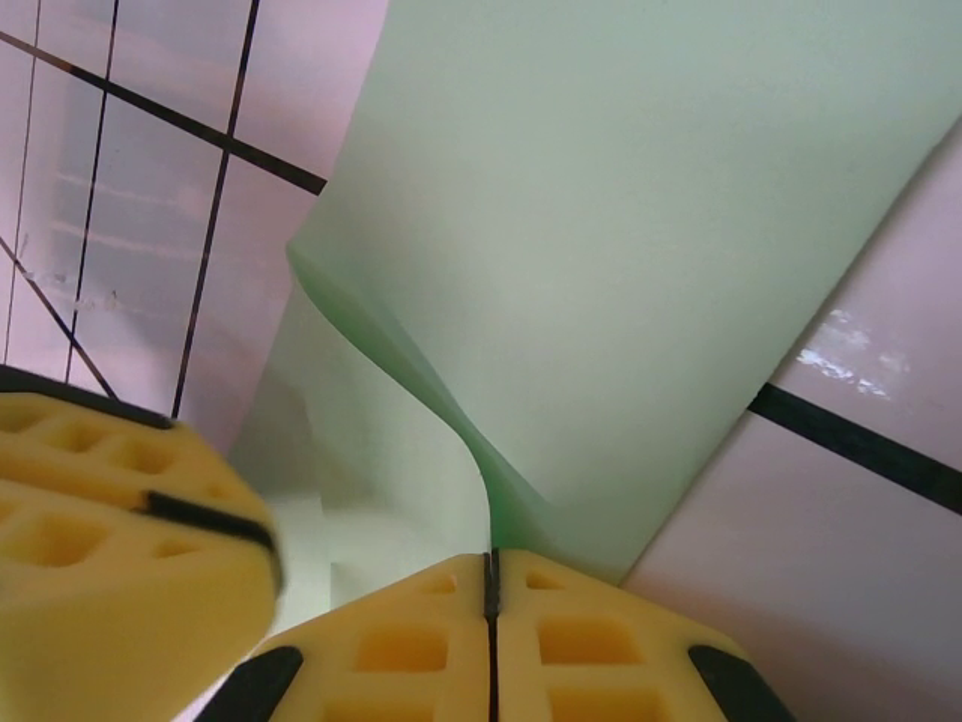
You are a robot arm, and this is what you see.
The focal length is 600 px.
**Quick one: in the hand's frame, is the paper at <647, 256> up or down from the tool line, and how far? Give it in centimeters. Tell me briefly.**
Move 5.0 centimeters up.

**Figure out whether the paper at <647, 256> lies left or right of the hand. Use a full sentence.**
Relative to my fingers, the paper at <647, 256> is on my right.

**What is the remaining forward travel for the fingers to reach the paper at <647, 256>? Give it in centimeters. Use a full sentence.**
In the pointing direction, the distance still to close between the jaws and the paper at <647, 256> is 1.1 centimeters.

